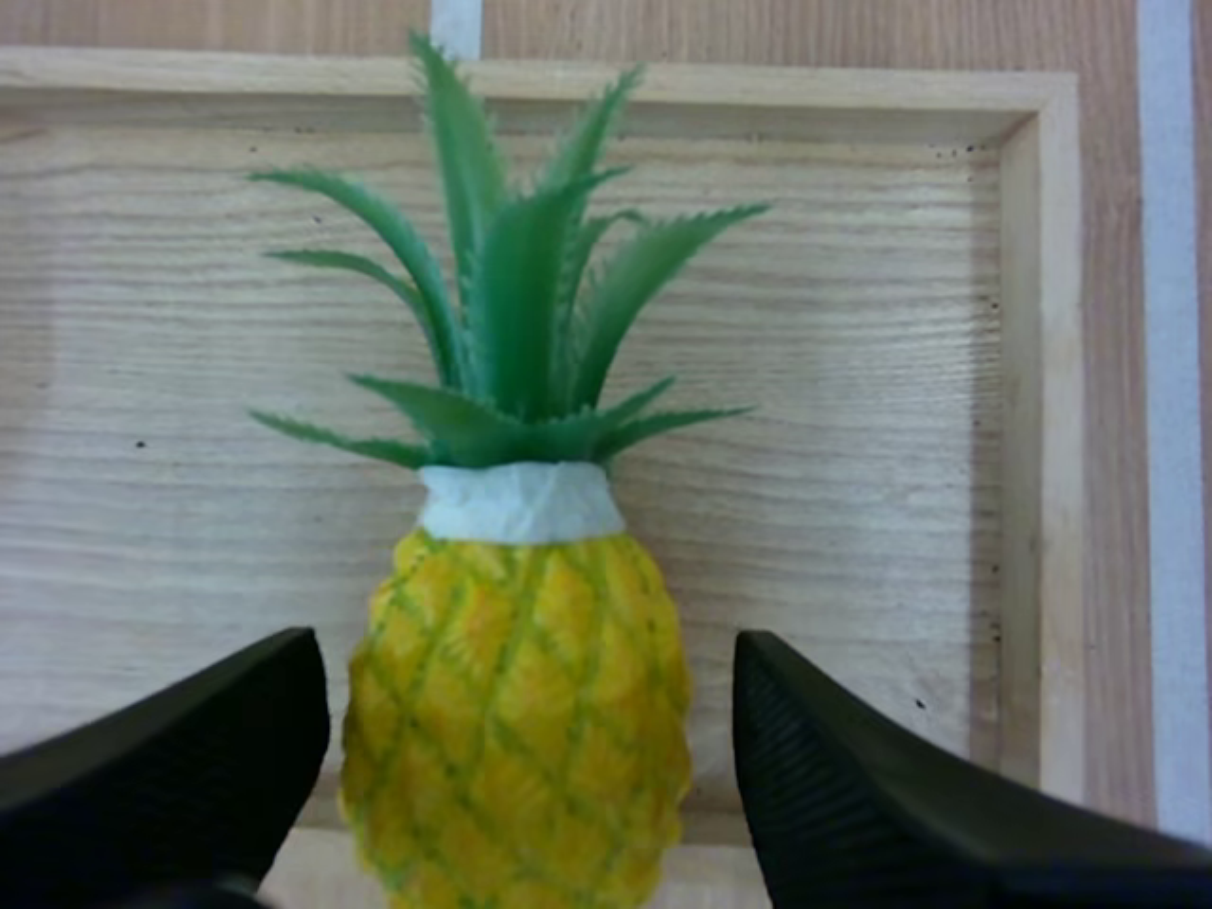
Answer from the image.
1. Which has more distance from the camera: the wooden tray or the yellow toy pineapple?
The wooden tray
